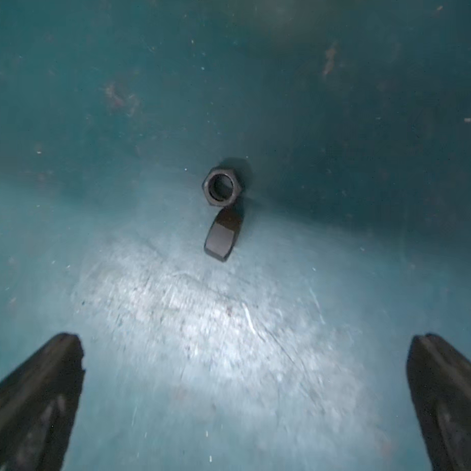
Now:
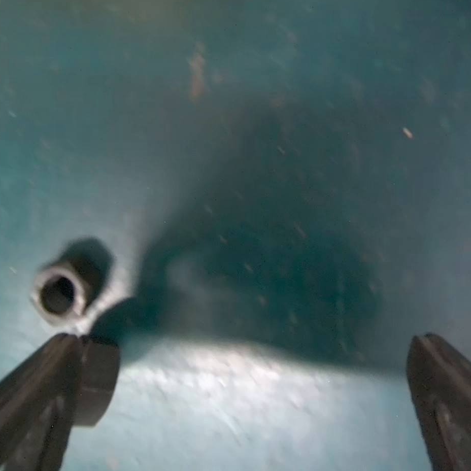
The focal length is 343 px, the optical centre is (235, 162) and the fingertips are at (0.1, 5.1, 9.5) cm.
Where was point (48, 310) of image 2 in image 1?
[212, 196]
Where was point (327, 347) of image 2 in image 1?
[389, 254]
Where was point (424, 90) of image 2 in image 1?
out of view
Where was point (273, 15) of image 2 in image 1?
[387, 31]
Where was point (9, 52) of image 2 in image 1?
[207, 29]
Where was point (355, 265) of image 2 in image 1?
[417, 203]
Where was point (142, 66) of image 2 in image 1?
[293, 51]
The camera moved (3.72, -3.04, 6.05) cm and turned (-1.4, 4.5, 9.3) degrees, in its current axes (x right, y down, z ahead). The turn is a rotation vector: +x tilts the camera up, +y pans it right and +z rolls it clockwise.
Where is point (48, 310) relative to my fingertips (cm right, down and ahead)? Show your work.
In image 1: (212, 196)
Lens distortion: small
With the camera's turn undone = (212, 196) rotated by (1.4, -4.5, -9.3) degrees = (190, 193)
Parallax in x = 190 - 48 = 142 px
Pixels from centre = 190 - 235 = -45 px
Depth = (focal length * move right - pixels from centre * move ahead) / parallax = (343 * 3.72 - (-45) * 6.05) / 142 = (1275.96 - (-272.25)) / 142 = 1548.21 / 142 = 10.9 cm
Right of the camera ~ -6.0 cm
Down from the camera ~ 4.4 cm
From the fingertips = (right, down, depth) - fingertips = (-6.0, 4.4, 10.9) - (0.1, 5.1, 9.5) = (-6.1, -0.7, 1.4) cm
Would the fingertips close on that exact spot? no
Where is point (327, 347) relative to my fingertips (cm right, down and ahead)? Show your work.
In image 1: (389, 254)
Lens distortion: small
With the camera's turn undone = (389, 254) rotated by (1.4, -4.5, -9.3) degrees = (369, 219)
Parallax in y = 219 - 347 = -128 px
Pixels from centre = 219 - 162 = 57 px
Depth = (focal length * move down - pixels from centre * move ahead) / parallax = (343 * (-3.04) - 57 * 6.05) / (-128) = (-1042.72 - 344.85) / (-128) = -1387.57 / (-128) = 10.8 cm
Right of the camera ~ 2.9 cm
Down from the camera ~ 5.4 cm
From the fingertips = (right, down, depth) - fingertips = (2.9, 5.4, 10.8) - (0.1, 5.1, 9.5) = (2.8, 0.3, 1.3) cm
Would the fingertips close on that exact spot? maybe
